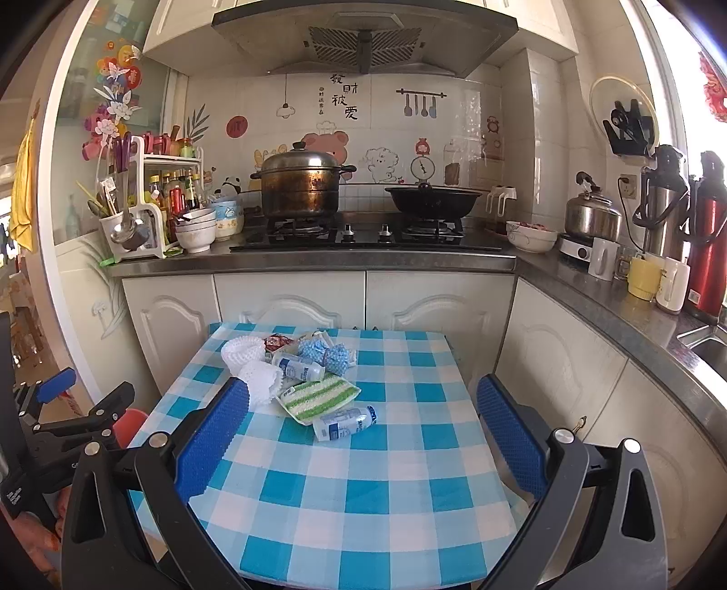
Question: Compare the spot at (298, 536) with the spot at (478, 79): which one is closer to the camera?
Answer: The spot at (298, 536)

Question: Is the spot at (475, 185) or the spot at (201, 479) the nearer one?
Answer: The spot at (201, 479)

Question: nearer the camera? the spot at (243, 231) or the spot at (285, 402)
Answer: The spot at (285, 402)

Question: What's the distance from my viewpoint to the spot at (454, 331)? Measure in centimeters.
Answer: Approx. 75 centimeters

